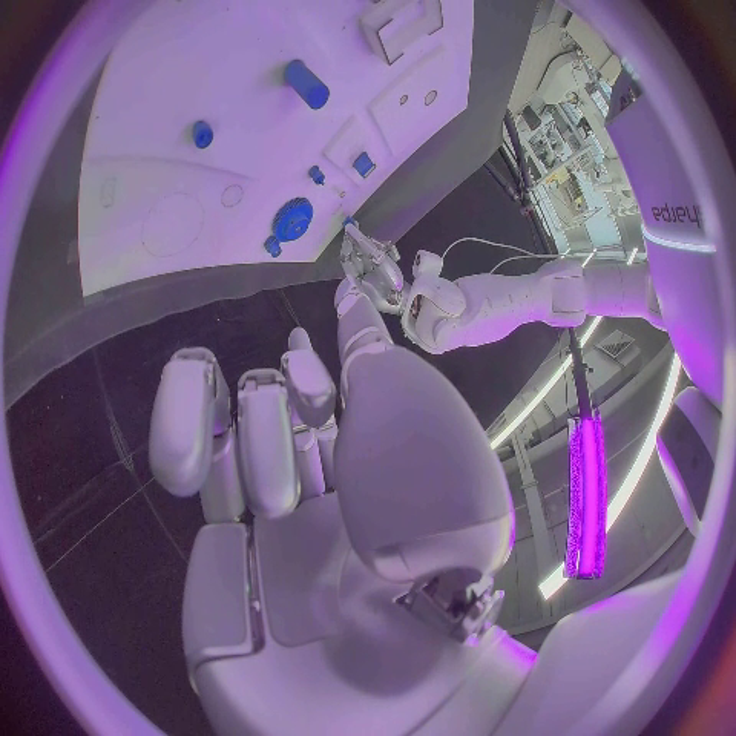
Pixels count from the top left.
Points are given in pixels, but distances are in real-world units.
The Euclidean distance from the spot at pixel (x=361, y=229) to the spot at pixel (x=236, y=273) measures 30 cm.
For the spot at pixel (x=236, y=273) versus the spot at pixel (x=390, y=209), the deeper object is the spot at pixel (x=390, y=209).
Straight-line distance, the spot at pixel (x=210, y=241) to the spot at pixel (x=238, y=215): 4 cm.
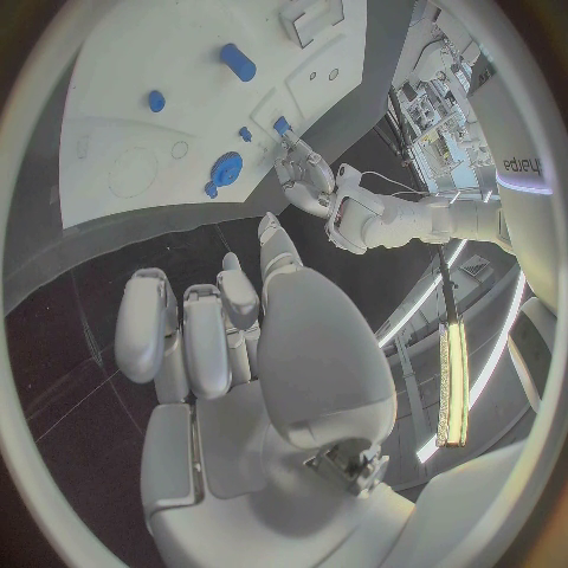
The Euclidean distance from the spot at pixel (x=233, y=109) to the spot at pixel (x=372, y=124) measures 63 cm.
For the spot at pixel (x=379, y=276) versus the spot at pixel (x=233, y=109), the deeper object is the spot at pixel (x=379, y=276).
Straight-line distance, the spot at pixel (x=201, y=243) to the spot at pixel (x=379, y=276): 126 cm.
